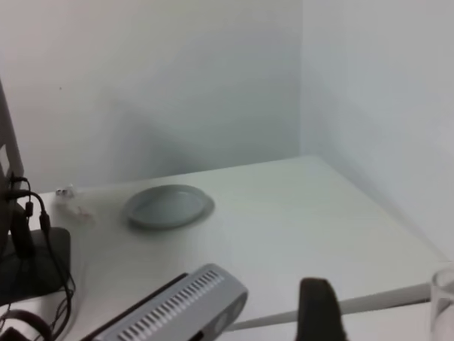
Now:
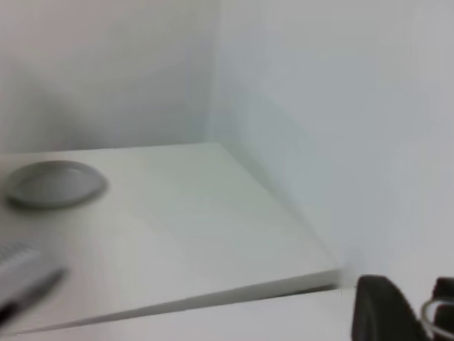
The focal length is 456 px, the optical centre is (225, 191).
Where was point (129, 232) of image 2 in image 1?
[238, 247]
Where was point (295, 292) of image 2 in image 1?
[413, 301]
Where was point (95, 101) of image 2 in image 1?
[196, 126]
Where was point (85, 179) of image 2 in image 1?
[193, 200]
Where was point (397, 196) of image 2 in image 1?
out of view
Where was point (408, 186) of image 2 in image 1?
out of view
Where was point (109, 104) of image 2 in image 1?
[209, 128]
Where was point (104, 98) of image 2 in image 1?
[204, 123]
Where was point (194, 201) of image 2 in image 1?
[297, 214]
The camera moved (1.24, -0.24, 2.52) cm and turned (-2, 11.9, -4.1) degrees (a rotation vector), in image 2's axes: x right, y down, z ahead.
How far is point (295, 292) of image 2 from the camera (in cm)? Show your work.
Match in image 1: (413, 301)
Lens distortion: small
With the camera's turn undone = (413, 301) rotated by (2, -11.9, 4.1) degrees = (302, 287)
Disparity in x = 302 - 295 = 7 px, too small to triangulate
Depth: about 71.7 cm
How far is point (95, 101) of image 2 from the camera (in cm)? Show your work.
Match in image 1: (196, 126)
Lens distortion: small
With the camera's turn undone = (196, 126) rotated by (2, -11.9, 4.1) degrees = (103, 102)
Disparity in x = 103 - 95 = 8 px, too small to triangulate
Depth: about 110.4 cm
